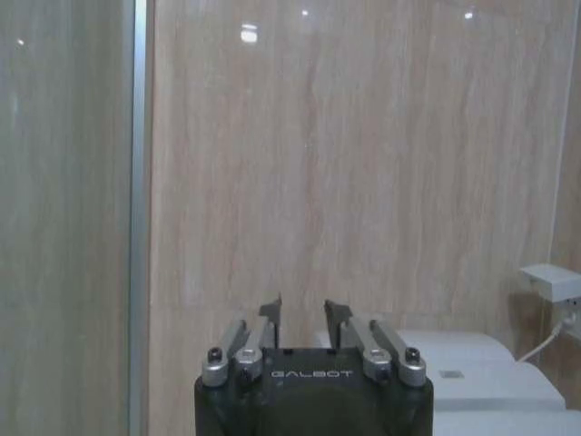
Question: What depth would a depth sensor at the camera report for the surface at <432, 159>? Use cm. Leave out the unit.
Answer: 75.4

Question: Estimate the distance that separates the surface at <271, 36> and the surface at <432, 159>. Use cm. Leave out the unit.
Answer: 46.0

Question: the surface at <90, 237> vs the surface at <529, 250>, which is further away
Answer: surface at <529, 250>

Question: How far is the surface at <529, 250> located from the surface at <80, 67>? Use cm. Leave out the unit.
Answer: 112.1

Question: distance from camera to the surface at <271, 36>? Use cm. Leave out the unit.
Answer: 68.6

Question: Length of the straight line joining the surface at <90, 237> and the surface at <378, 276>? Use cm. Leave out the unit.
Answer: 64.2

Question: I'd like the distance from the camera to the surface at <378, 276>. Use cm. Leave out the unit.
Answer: 75.4

